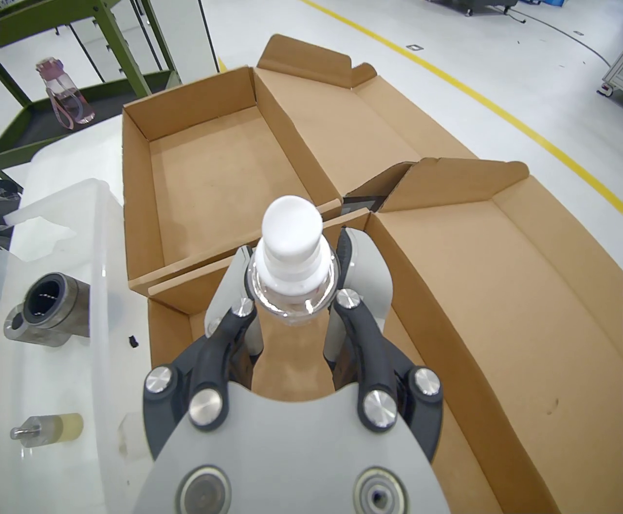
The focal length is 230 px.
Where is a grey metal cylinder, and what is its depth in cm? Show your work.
Position in the image: (57, 300)
Opposite edges: (54, 330), (64, 274)
Size in pixels = √((64 - 54)² + (330 - 274)²) = 57 px
Actual size ≈ 5.2 cm
Depth = focal length · actual size / size in pixels = 230 · 5.2 / 57 = 21.0 cm
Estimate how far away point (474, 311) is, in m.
0.177
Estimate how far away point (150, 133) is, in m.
0.390
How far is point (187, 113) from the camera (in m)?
0.390
